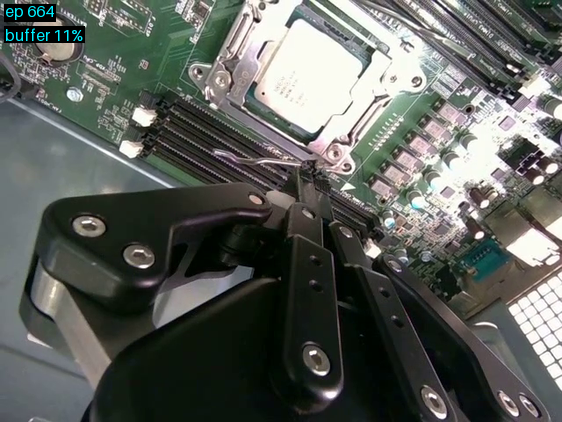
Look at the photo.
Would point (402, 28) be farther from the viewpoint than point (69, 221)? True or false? true
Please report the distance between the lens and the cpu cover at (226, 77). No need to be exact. 7 in
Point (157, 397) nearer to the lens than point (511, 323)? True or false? true
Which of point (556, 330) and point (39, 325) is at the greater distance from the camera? point (556, 330)
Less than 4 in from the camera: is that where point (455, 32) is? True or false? false
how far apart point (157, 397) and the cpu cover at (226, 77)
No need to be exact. 6 in
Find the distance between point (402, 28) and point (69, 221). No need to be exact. 6 in
